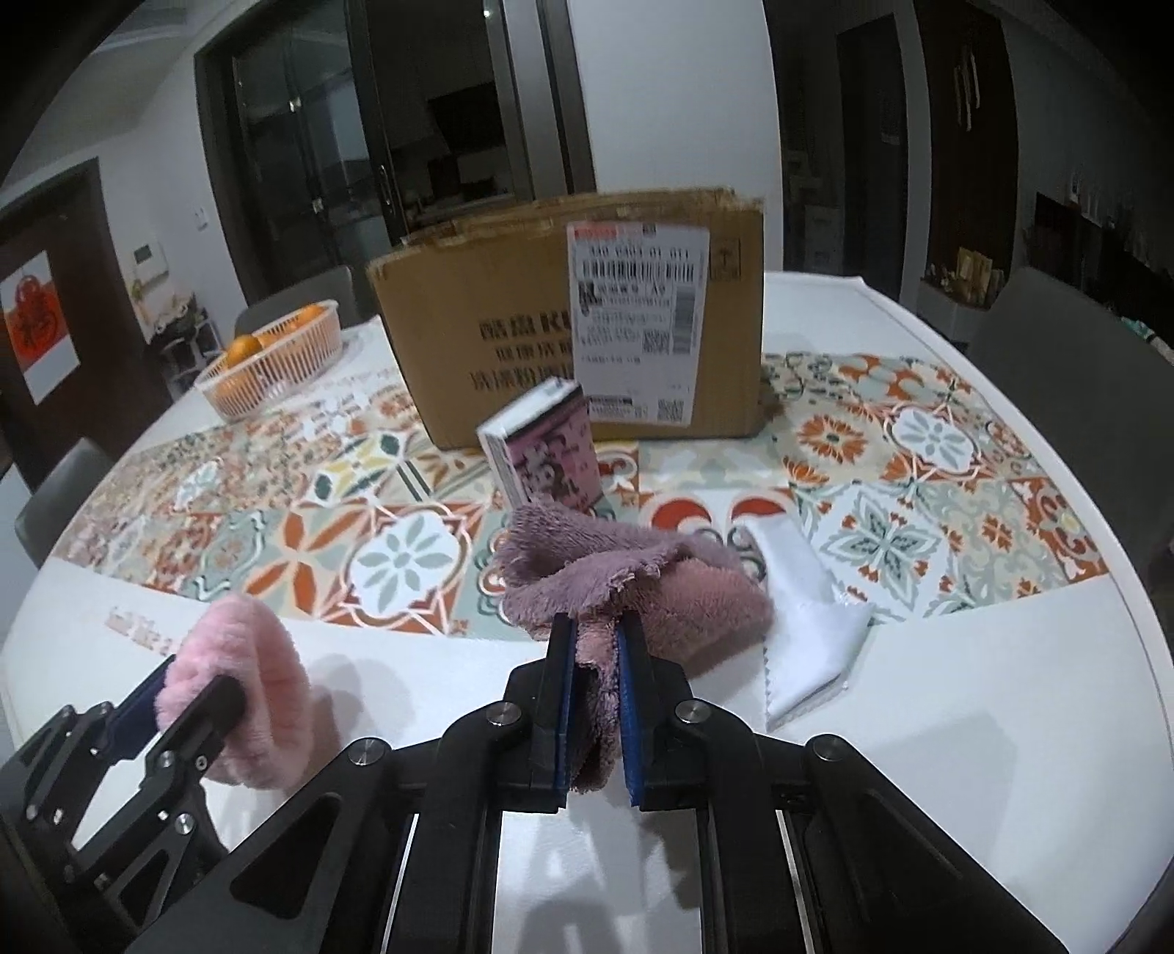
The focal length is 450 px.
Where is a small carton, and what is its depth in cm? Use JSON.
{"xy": [540, 452], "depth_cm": 20.9}
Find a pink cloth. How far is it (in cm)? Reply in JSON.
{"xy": [242, 641], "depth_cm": 12.2}
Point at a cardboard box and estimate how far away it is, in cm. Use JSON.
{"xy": [475, 299], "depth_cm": 23.4}
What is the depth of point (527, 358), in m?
0.26
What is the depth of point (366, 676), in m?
0.19
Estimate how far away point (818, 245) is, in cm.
266.4
